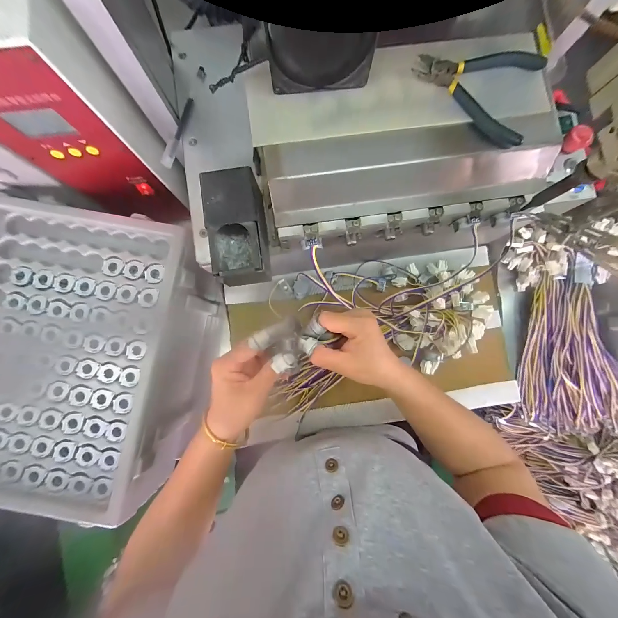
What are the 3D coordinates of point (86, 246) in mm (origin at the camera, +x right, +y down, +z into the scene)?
(-318, -89, 372)

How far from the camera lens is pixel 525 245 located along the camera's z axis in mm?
468

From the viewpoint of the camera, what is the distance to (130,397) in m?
0.349

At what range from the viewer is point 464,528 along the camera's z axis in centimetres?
19.0

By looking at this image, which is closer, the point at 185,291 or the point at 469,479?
the point at 469,479

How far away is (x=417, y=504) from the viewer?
0.681 ft

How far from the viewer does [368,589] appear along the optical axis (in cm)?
16.9

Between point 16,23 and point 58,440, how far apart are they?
42.9cm

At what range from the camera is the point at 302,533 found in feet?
0.660

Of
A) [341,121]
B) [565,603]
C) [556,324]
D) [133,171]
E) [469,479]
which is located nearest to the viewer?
[565,603]

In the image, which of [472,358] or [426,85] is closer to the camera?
[426,85]

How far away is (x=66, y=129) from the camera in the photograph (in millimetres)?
269

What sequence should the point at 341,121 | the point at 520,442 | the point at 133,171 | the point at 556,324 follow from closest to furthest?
the point at 341,121 < the point at 133,171 < the point at 556,324 < the point at 520,442

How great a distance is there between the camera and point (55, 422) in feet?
1.132

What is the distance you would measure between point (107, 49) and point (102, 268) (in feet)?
0.802

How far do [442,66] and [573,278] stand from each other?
0.429 meters

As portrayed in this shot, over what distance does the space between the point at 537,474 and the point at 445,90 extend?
86.4 centimetres

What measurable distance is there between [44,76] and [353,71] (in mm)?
264

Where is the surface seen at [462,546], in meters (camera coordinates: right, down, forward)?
(0.107, 0.165, 0.181)

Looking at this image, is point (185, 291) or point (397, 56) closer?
point (397, 56)

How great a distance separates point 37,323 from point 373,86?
0.511m

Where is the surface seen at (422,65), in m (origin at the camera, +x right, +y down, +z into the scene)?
(0.110, -0.237, 0.253)

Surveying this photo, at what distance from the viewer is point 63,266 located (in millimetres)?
374
